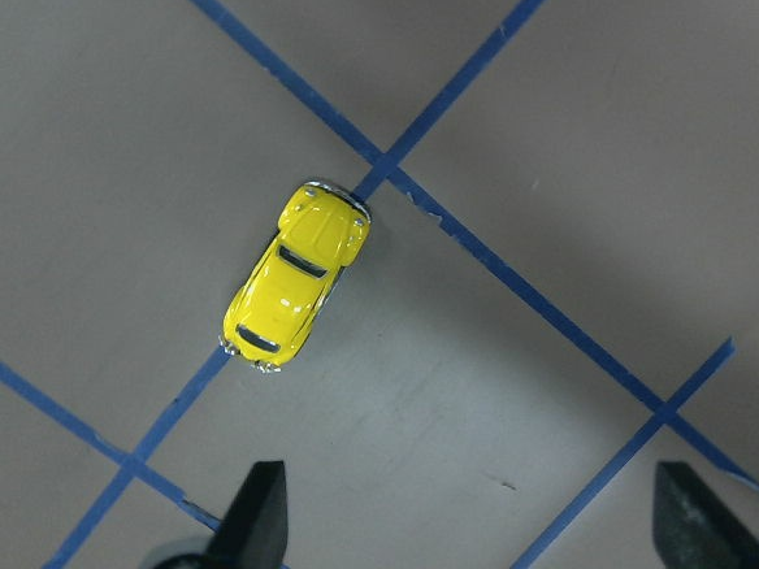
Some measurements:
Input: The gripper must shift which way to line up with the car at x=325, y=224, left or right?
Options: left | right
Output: left
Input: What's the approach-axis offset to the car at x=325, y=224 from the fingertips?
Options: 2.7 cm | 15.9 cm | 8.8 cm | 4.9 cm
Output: 15.9 cm
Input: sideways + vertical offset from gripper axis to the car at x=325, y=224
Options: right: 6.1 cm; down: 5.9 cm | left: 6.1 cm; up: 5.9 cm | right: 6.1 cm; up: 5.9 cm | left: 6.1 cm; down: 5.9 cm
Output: left: 6.1 cm; up: 5.9 cm
